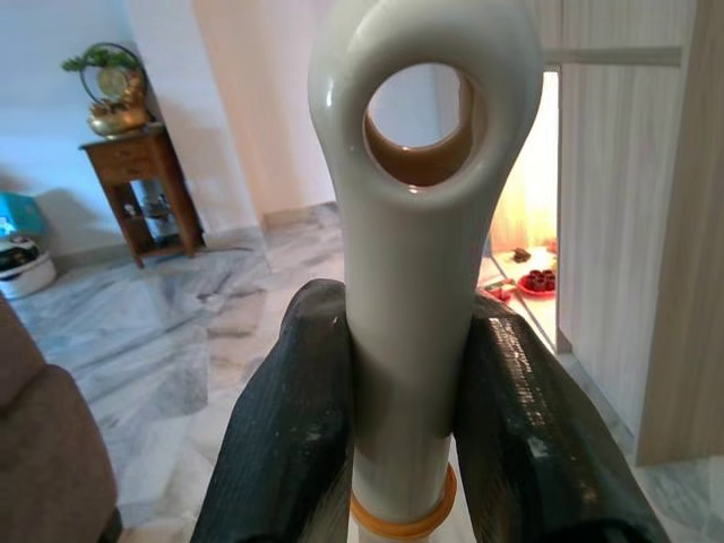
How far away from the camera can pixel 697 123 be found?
630mm

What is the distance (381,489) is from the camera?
90mm

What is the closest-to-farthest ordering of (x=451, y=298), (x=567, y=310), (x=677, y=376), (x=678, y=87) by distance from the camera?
(x=451, y=298) < (x=678, y=87) < (x=677, y=376) < (x=567, y=310)

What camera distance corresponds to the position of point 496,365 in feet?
0.24

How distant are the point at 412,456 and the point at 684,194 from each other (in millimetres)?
768

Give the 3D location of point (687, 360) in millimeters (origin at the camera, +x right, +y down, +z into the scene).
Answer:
(568, 162, 817)

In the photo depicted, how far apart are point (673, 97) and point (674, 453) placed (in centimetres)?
69.1

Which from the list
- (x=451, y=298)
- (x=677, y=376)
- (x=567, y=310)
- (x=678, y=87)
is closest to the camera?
(x=451, y=298)

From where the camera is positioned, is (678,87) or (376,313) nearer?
(376,313)

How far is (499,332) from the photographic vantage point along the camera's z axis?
78 mm

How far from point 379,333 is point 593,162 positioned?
3.187ft

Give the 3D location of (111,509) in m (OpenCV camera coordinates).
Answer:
(-0.543, 0.510, 0.974)

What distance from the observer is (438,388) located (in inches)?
3.00

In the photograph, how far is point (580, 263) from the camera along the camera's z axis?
1049mm

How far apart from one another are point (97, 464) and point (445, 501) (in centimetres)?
103.8

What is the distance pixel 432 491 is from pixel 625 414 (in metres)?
1.03

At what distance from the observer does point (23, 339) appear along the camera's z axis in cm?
82.0

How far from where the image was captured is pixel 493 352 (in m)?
0.07

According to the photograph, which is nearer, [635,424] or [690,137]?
[690,137]

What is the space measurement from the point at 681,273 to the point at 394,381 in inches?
32.84

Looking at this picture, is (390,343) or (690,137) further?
(690,137)

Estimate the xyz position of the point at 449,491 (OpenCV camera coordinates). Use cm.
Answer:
(1.9, 5.2, 10.8)

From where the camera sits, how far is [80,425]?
0.88 m
